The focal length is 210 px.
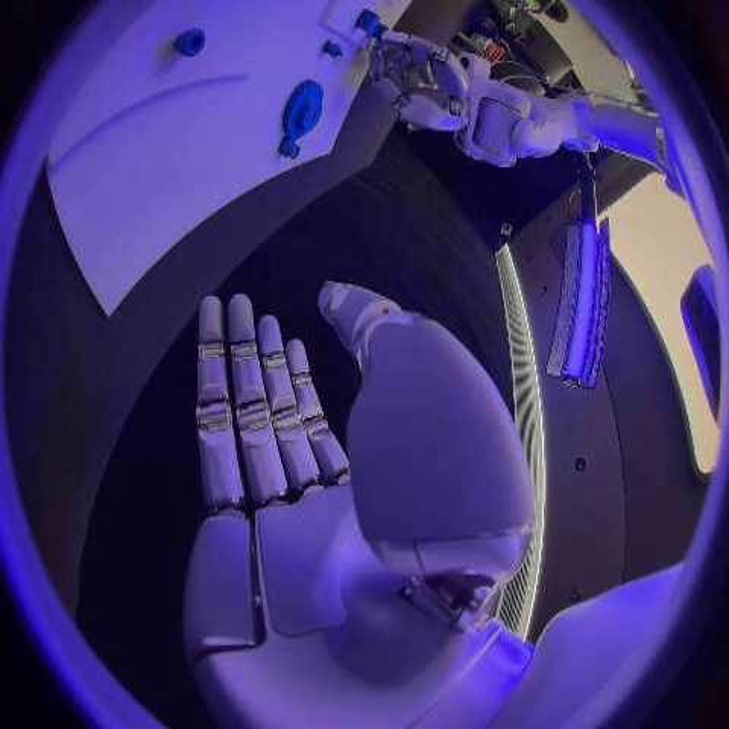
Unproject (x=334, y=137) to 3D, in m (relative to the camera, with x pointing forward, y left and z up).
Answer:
(0.285, 0.044, 0.333)

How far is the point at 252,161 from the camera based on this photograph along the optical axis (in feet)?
0.537

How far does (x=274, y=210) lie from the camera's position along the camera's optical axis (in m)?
0.295

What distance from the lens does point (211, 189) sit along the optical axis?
0.137 m

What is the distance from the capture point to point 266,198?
24.9cm

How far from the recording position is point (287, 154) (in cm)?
19.1

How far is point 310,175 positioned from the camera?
0.327 meters

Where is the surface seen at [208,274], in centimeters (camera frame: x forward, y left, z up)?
(22.3, 20.3, 9.8)

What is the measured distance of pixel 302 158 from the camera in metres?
0.252

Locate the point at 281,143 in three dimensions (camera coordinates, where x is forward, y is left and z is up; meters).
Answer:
(0.181, 0.093, 0.213)

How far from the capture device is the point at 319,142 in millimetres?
255

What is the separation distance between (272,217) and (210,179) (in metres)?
0.193

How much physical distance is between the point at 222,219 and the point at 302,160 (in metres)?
0.157

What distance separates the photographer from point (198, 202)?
0.132 metres
